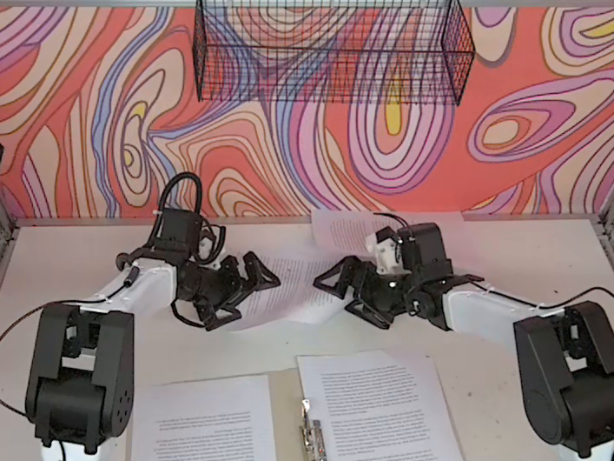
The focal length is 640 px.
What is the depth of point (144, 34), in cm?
98.9
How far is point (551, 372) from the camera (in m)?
0.625
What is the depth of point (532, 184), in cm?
124.2
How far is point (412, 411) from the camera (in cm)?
97.3
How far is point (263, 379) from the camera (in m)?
1.007
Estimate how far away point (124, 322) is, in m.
0.636
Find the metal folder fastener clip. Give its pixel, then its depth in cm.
(314, 451), 92.2 cm
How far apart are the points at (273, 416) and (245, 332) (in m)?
0.162
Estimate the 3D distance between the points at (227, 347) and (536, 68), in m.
0.687
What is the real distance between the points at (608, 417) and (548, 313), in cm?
11.7
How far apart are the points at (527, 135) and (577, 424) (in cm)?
69.3
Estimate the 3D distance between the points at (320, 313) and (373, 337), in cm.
9.6
